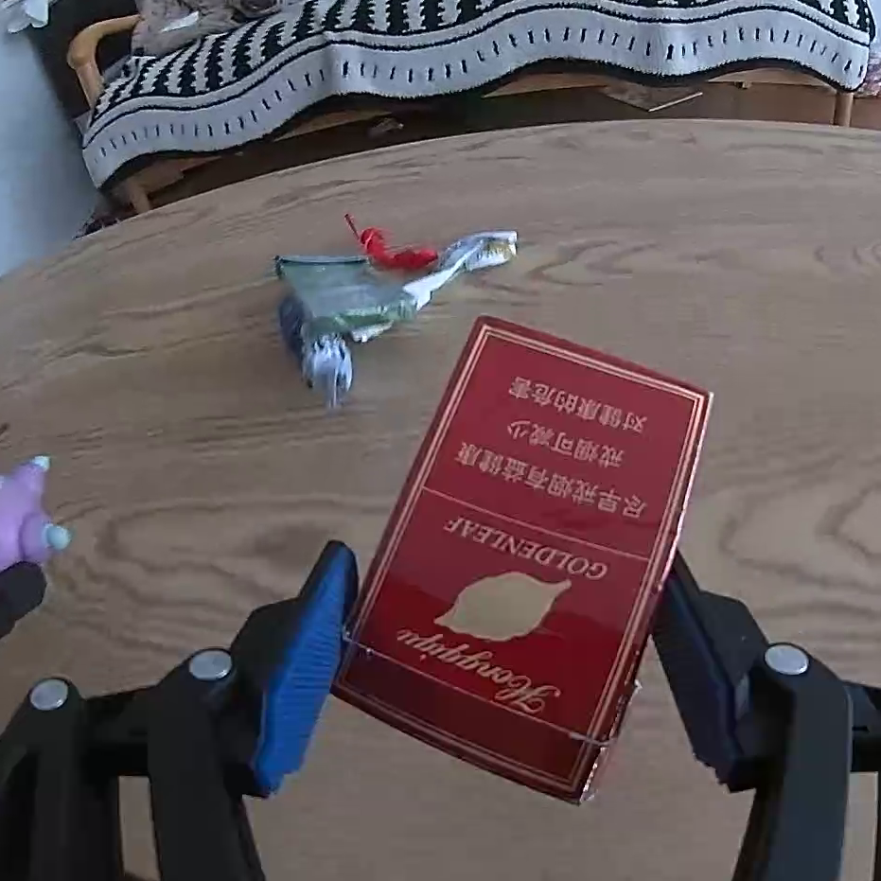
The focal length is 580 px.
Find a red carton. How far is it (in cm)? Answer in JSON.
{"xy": [498, 629], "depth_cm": 10.0}
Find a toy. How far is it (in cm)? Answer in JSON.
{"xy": [4, 519], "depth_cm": 15.6}
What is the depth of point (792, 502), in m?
0.229
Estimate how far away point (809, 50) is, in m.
0.847
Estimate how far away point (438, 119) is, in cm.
149.5
